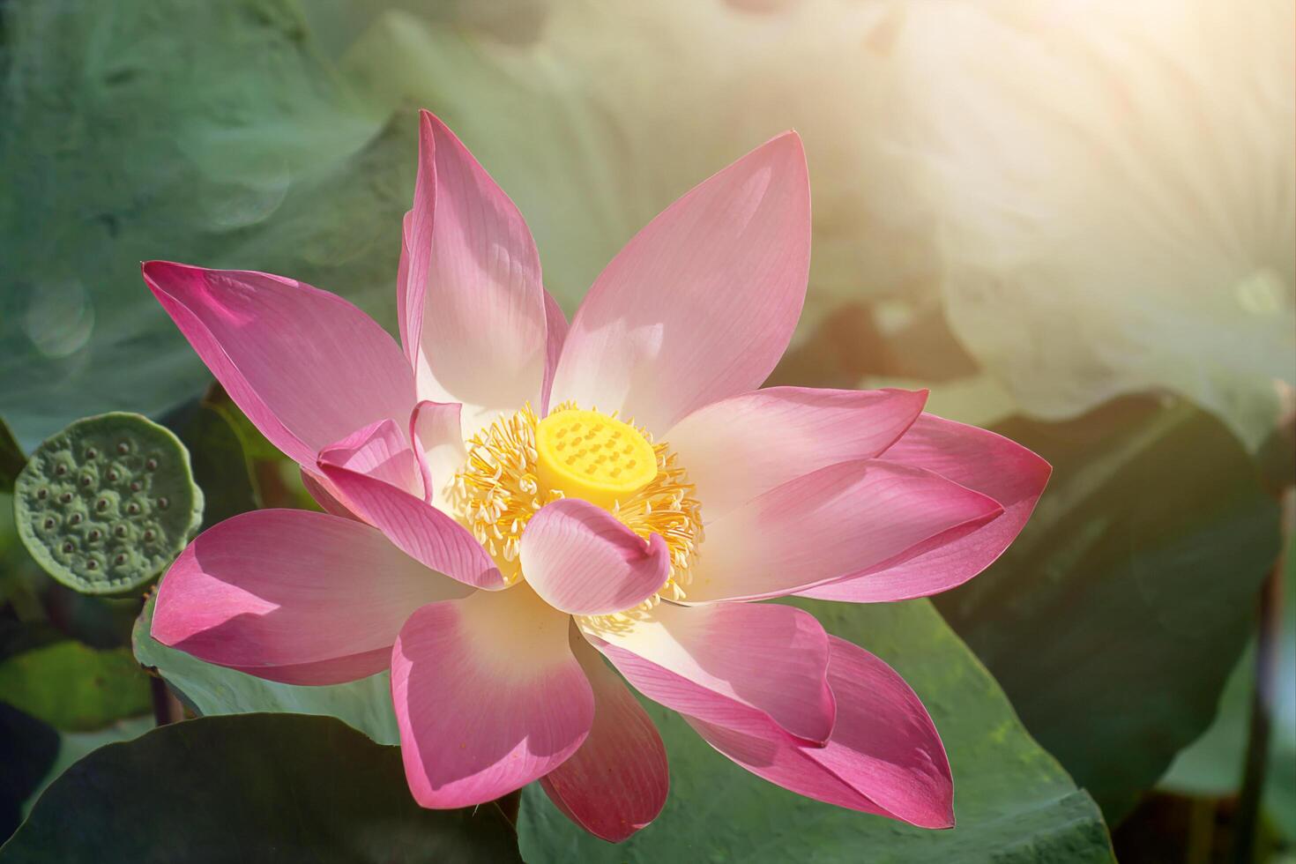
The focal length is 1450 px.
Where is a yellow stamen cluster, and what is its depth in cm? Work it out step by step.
Pixel: (523, 493)
Edges: (455, 474), (699, 516)
Span in pixels = sqrt((699 - 455)^2 + (516 - 474)^2) = 248 px
Real span ≈ 6.5 cm
Depth = focal length * real span / span in pixels = 1450 * 6.5 / 248 = 38.0 cm
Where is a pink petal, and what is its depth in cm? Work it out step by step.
Pixel: (472, 285)
Edges: (438, 119), (487, 422)
Span in pixels = sqrt((487 - 438)^2 + (422 - 119)^2) = 307 px
Real span ≈ 8.1 cm
Depth = focal length * real span / span in pixels = 1450 * 8.1 / 307 = 38.3 cm
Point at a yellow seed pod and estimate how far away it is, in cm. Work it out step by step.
Pixel: (592, 456)
Edges: (535, 442), (656, 473)
Span in pixels = sqrt((656 - 535)^2 + (473 - 442)^2) = 125 px
Real span ≈ 3.2 cm
Depth = focal length * real span / span in pixels = 1450 * 3.2 / 125 = 37.1 cm
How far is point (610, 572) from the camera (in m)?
0.316
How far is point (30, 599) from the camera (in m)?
0.471
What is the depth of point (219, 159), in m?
0.518
